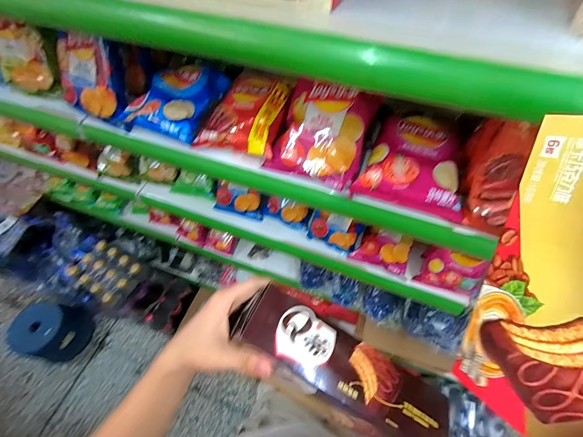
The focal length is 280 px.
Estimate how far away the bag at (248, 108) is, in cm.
51.4
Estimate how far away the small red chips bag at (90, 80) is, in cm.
52.6
